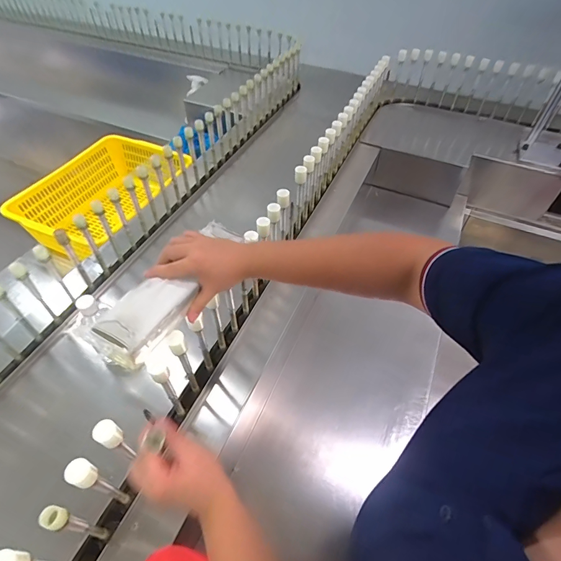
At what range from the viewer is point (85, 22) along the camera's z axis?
1695mm

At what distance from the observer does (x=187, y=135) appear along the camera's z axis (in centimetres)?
95.0

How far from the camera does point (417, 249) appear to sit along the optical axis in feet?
1.491

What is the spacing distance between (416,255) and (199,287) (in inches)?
11.33

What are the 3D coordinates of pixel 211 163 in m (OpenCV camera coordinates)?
(-0.205, -0.349, 1.088)

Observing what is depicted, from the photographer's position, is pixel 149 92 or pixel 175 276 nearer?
pixel 175 276

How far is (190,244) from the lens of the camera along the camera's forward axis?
0.486m

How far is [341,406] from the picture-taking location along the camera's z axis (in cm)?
92.2

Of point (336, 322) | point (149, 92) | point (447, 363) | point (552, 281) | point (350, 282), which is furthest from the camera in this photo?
point (149, 92)

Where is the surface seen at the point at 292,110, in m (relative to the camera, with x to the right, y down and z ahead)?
(0.047, -0.659, 1.412)

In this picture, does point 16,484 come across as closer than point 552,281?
No

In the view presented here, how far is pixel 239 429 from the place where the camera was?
854 millimetres

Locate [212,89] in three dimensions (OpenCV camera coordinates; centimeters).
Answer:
(-29.8, -83.8, 159.7)

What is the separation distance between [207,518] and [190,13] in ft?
5.596

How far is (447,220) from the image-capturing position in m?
1.352

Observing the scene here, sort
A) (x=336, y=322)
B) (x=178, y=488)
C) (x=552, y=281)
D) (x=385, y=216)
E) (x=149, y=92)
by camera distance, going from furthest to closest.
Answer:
(x=149, y=92) → (x=385, y=216) → (x=336, y=322) → (x=178, y=488) → (x=552, y=281)

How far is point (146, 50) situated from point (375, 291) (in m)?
1.758

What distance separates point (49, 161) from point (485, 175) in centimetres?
221.0

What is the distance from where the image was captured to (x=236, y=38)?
58.25 inches

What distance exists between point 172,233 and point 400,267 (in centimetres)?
68.8

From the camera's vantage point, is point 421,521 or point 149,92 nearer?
point 421,521

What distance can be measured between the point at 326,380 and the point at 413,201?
0.751 metres

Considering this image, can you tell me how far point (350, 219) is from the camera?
1436mm
